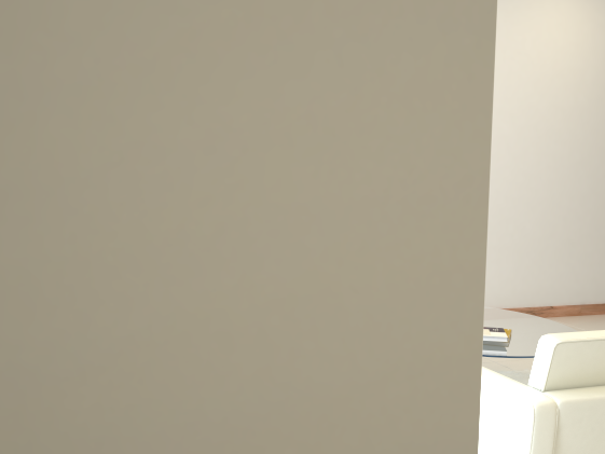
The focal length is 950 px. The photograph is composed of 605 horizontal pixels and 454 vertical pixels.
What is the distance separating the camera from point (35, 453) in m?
0.91

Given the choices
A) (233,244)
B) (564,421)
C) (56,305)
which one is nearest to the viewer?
(56,305)

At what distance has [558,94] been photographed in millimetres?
8238

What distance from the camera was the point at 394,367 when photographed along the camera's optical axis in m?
1.06

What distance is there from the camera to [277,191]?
980 mm

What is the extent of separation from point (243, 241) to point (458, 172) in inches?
10.4

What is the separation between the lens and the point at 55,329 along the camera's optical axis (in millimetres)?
907

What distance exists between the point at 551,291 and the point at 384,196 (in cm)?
771

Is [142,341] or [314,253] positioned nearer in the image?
[142,341]

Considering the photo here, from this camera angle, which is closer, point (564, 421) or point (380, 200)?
point (380, 200)

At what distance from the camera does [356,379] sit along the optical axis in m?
1.04

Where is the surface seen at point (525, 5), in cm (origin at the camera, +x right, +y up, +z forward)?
(192, 189, 800)

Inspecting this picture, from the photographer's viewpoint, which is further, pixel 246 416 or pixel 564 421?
pixel 564 421

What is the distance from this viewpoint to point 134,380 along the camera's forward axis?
3.10ft

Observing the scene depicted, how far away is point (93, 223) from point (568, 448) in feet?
8.55

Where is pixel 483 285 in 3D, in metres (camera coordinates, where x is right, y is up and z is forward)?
(0.21, -0.07, 1.09)

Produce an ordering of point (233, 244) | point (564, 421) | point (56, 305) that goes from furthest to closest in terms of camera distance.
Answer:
1. point (564, 421)
2. point (233, 244)
3. point (56, 305)

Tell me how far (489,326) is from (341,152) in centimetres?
508

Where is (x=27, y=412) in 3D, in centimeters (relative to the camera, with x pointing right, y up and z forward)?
(-25, -17, 91)

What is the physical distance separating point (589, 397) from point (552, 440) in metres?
0.19

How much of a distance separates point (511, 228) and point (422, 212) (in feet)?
24.0

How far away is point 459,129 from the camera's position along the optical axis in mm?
1059

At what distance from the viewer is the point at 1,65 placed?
859mm
